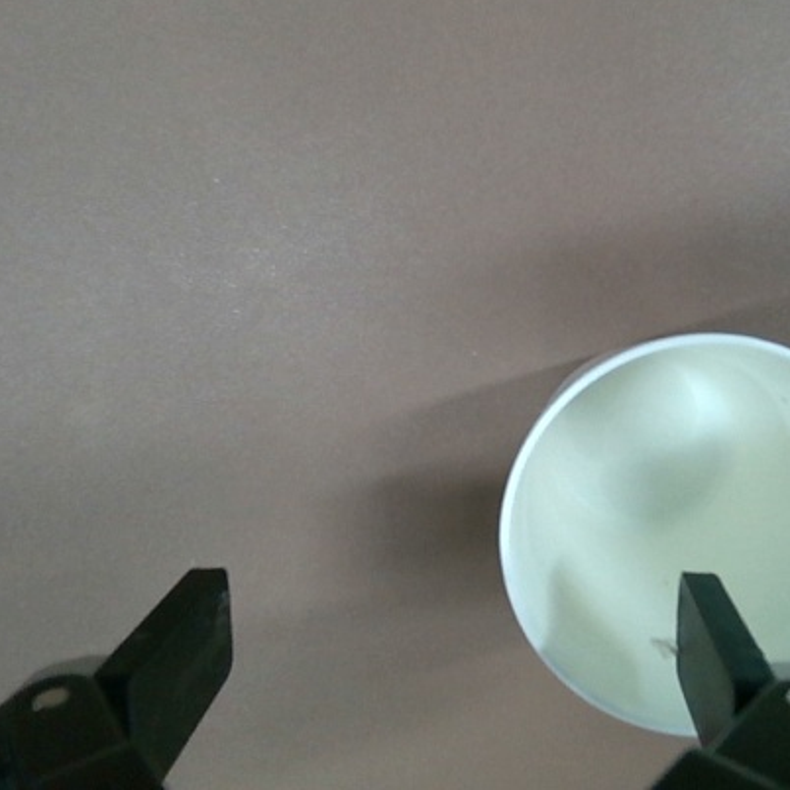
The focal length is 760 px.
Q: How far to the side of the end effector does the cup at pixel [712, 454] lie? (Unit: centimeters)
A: right by 7 centimetres
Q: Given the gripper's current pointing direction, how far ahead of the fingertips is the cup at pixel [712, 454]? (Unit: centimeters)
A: about 6 centimetres
